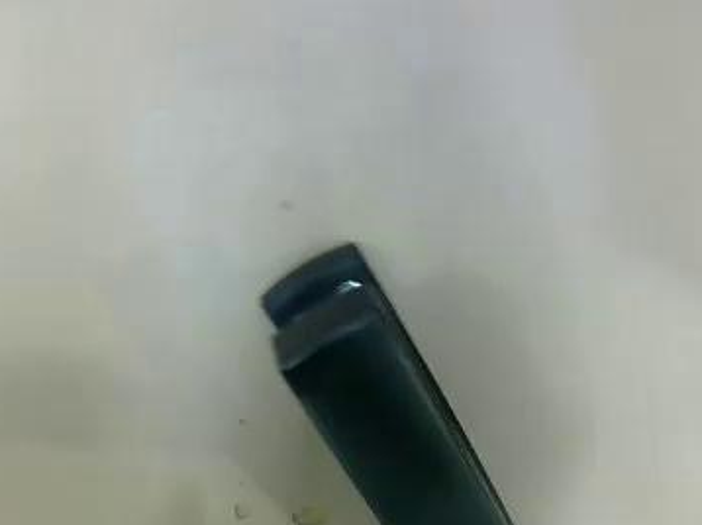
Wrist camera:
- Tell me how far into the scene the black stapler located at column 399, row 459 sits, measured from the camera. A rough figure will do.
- roughly 17 cm
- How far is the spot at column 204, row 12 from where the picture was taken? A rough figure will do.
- roughly 19 cm
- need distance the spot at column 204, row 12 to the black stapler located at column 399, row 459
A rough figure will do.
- roughly 13 cm
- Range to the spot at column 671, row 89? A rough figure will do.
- roughly 19 cm
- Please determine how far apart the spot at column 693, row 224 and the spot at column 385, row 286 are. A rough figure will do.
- roughly 10 cm
